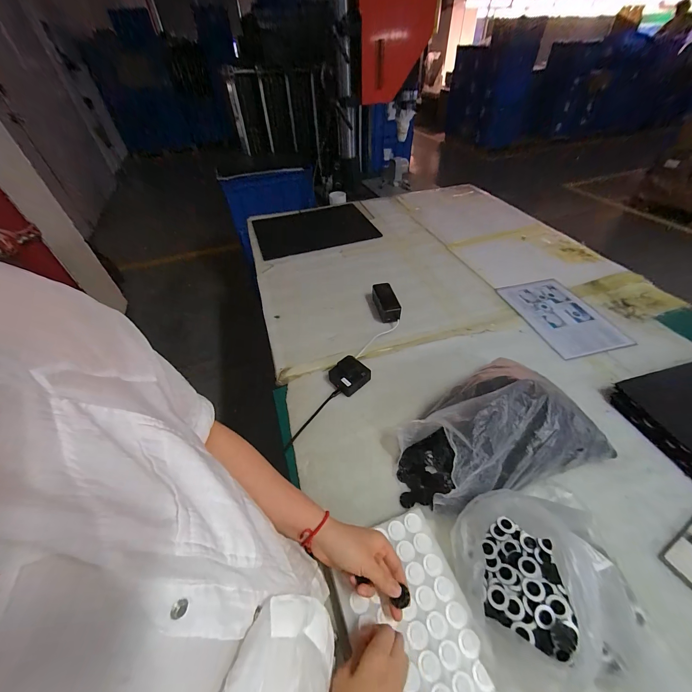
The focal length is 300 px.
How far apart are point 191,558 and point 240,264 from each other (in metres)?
0.99

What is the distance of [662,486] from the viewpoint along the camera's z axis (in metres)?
0.52

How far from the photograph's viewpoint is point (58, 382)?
18.9cm

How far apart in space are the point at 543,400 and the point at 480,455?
0.15m

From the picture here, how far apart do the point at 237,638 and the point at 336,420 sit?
430 mm

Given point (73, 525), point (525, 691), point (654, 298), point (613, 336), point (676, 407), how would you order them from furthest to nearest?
point (654, 298)
point (613, 336)
point (676, 407)
point (525, 691)
point (73, 525)

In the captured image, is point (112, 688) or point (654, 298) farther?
point (654, 298)

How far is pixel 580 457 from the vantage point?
49.3 cm

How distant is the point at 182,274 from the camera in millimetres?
951

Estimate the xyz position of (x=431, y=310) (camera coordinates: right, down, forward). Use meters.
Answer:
(0.259, -0.107, 0.898)

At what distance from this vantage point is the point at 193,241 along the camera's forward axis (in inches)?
43.68

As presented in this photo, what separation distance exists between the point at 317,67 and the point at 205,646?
57.57 inches

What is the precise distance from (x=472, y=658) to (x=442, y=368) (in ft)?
1.60

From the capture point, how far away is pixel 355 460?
58.2cm

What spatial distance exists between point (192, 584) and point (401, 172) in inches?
70.78

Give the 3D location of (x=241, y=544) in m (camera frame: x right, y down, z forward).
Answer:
(-0.086, 0.164, 0.243)

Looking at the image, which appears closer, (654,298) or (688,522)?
(688,522)

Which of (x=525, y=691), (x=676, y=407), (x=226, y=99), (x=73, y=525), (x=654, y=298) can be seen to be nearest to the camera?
(x=73, y=525)

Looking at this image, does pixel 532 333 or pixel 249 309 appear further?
pixel 249 309

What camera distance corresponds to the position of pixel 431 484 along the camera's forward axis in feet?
1.76

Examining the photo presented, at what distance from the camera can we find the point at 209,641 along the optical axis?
194 millimetres

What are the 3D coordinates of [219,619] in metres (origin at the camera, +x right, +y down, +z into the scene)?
(-0.087, 0.187, 0.202)

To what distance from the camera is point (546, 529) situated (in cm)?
37.4
